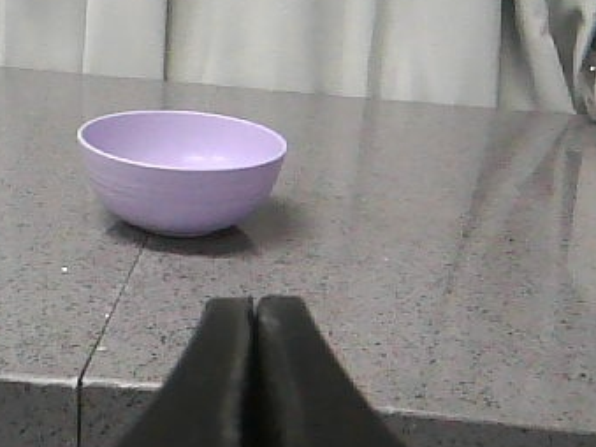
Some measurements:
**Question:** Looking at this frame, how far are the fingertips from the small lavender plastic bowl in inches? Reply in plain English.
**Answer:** That's about 15.2 in.

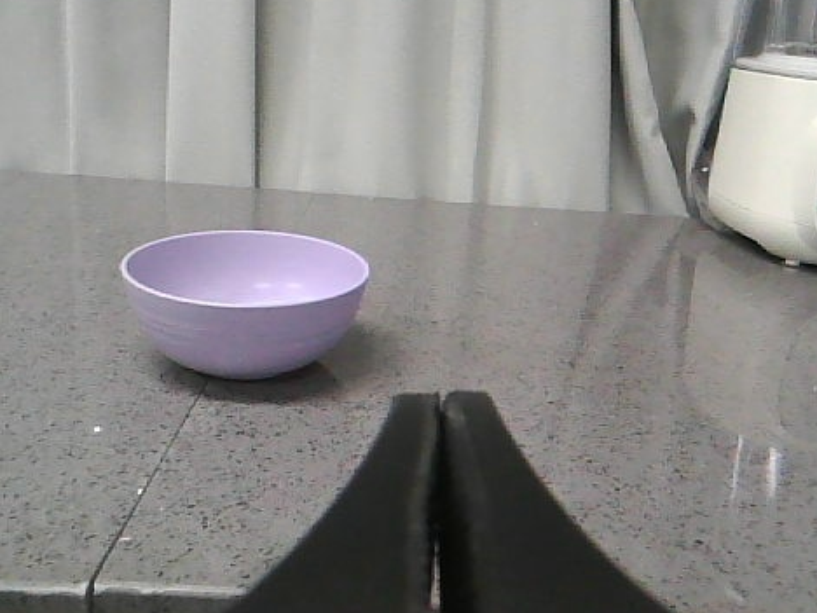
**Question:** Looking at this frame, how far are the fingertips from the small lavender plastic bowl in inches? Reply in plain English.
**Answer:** That's about 12.8 in.

